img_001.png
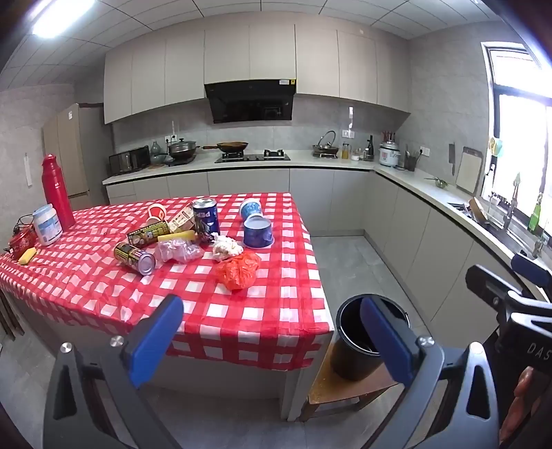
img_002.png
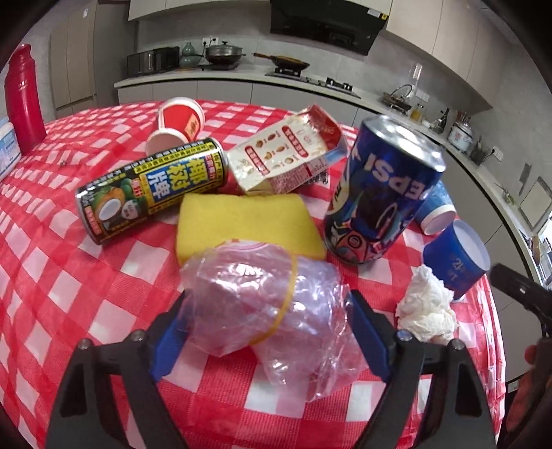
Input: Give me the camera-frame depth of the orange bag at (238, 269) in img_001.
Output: It's about 397 millimeters away.
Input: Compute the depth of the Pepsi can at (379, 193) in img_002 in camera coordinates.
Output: Maybe 115 millimeters.
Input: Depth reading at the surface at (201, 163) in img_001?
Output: Roughly 1944 millimeters from the viewpoint.
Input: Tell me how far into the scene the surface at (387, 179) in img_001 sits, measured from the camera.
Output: 1691 millimeters.
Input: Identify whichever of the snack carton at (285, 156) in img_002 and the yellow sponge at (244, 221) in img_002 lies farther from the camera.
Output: The snack carton is farther.
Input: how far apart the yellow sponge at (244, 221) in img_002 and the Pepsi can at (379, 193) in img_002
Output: Around 94 millimeters, point to point.
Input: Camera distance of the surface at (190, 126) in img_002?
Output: Roughly 214 millimeters.
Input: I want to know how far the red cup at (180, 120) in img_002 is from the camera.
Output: 204 millimeters.
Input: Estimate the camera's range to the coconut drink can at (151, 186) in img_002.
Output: Depth: 143 millimeters.
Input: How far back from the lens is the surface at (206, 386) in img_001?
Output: The depth is 782 millimeters.
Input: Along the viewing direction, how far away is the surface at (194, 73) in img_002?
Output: That's 1200 millimeters.
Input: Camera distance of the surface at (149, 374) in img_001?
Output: Maybe 73 millimeters.
